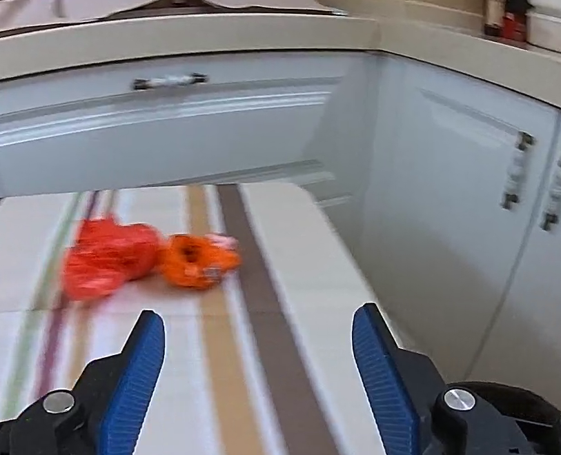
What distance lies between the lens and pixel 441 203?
720mm

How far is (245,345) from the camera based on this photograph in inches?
10.42

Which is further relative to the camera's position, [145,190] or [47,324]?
[145,190]

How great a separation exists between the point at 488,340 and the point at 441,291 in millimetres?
136

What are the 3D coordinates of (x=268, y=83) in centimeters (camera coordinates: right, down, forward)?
(-1.8, -24.6, 69.8)

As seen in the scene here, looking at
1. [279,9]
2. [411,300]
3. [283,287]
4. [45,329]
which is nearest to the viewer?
[45,329]

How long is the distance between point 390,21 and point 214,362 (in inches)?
26.72

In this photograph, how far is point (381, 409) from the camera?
0.093 metres

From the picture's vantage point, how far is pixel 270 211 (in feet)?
1.383

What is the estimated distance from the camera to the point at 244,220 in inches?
16.00

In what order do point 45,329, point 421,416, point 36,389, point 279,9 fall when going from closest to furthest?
point 421,416
point 36,389
point 45,329
point 279,9

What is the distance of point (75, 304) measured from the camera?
0.283 metres

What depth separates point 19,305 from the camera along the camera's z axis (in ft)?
0.903

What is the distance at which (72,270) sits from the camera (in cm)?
25.4

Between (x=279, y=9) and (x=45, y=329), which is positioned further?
(x=279, y=9)

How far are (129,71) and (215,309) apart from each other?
17.66 inches

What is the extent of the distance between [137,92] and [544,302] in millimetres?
704

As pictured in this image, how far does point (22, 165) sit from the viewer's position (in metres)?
0.572

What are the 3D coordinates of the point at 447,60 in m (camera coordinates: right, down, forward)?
(0.271, -0.265, 0.606)

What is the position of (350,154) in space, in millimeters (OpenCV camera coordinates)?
(144, -148, 854)

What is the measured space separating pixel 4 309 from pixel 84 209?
0.164 meters

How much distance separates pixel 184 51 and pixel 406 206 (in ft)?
1.647

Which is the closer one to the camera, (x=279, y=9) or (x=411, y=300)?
(x=279, y=9)
